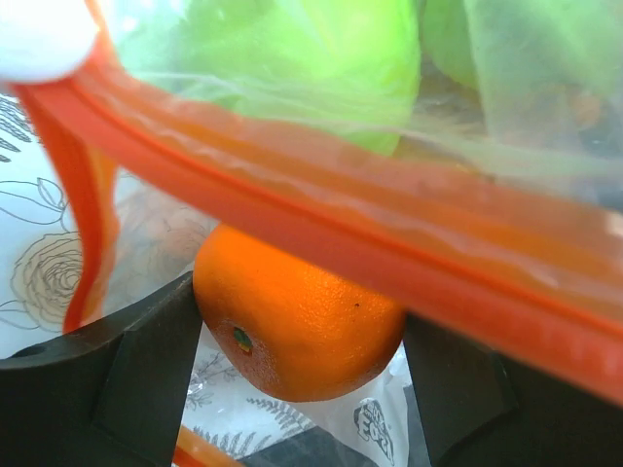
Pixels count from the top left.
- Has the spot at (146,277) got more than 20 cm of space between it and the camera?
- No.
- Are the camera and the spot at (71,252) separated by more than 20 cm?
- No.
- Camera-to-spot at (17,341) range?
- Approx. 14.3 cm.
